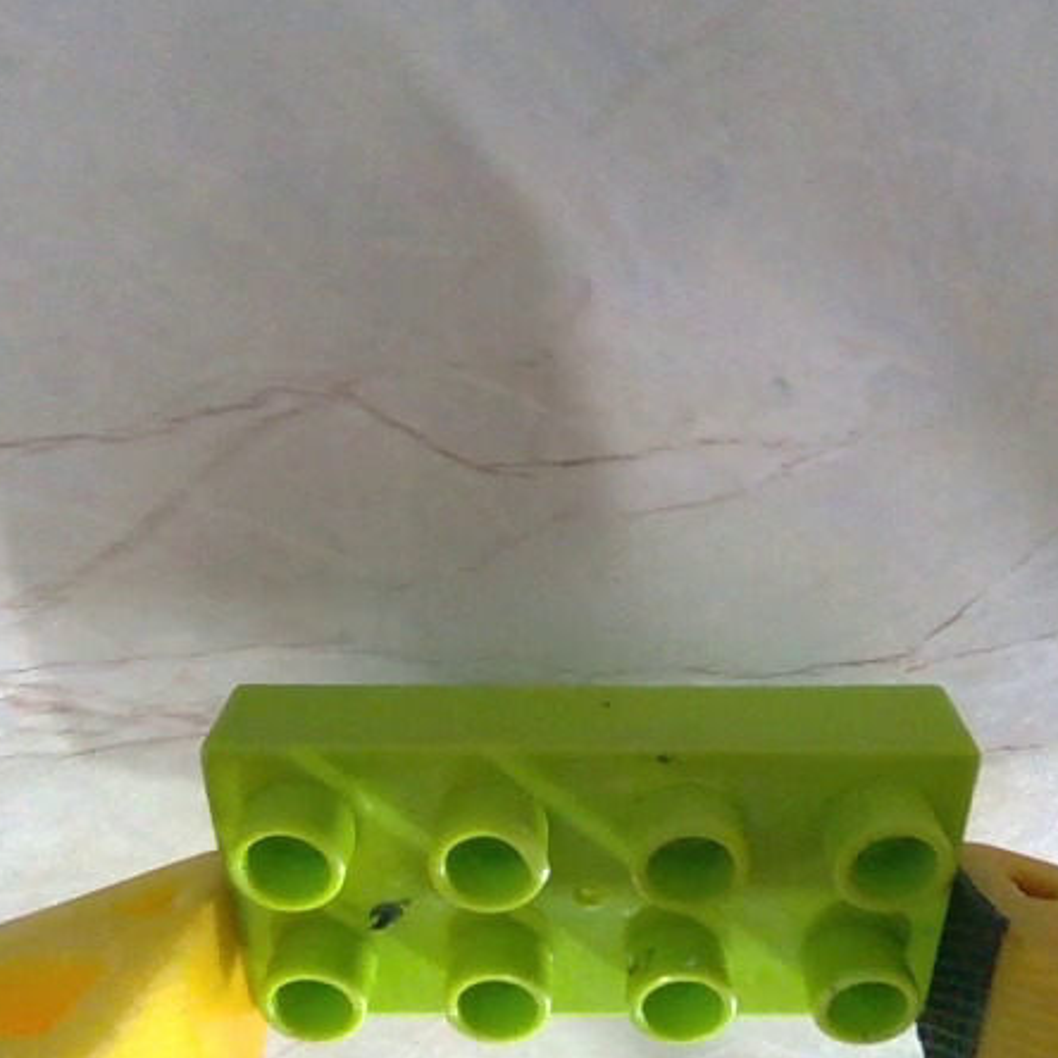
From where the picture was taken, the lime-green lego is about 7.6 centimeters away.
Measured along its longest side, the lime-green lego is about 5.8 centimeters.
